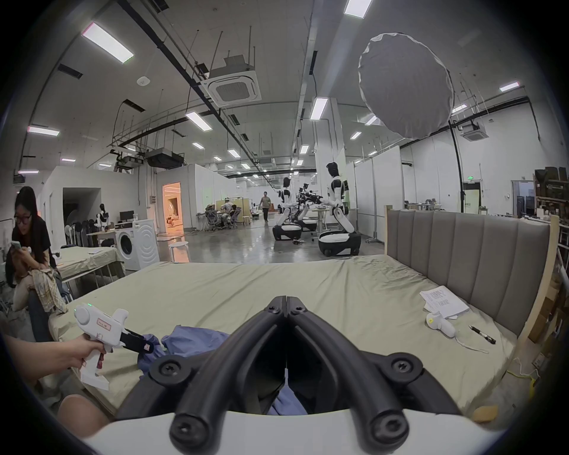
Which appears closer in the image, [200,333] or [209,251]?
[200,333]

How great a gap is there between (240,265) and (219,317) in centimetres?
62.4

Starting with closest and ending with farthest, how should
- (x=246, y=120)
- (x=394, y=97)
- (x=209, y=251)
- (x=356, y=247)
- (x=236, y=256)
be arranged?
(x=394, y=97)
(x=356, y=247)
(x=236, y=256)
(x=209, y=251)
(x=246, y=120)

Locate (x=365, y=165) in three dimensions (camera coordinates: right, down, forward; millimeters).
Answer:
(1909, -1446, 3479)

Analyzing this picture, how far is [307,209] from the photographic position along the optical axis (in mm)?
5367

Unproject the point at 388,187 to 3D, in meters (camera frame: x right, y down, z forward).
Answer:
(1.903, -0.727, 2.661)

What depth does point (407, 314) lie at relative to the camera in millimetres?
447

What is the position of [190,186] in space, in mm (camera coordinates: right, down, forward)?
(-4336, -1913, 6870)

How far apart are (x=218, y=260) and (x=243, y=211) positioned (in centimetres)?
521.0

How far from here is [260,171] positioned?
8.37 meters

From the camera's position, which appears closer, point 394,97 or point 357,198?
point 394,97

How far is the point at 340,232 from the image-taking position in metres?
2.81

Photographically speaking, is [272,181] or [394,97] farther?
[272,181]

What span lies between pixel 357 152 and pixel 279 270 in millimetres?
10308

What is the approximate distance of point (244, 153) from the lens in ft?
28.07

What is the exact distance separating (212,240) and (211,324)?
4893 millimetres

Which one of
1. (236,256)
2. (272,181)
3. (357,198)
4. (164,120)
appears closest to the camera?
(236,256)

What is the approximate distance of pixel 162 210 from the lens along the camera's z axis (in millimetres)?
6859

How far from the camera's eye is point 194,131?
23.000 ft

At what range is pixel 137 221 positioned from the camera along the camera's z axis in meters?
2.11

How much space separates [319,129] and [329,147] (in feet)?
2.79

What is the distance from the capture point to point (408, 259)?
0.84 meters

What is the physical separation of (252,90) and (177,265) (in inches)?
135.26
